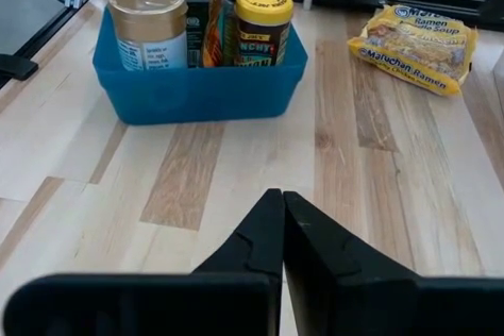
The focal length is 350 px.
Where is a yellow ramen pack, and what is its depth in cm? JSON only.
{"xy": [417, 36], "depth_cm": 40.4}
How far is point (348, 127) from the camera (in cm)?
35.3
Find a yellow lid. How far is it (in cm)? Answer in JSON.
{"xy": [263, 2], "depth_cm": 28.1}
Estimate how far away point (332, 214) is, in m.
0.282
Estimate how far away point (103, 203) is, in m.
0.270
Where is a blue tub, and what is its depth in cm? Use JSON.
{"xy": [198, 86], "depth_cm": 30.1}
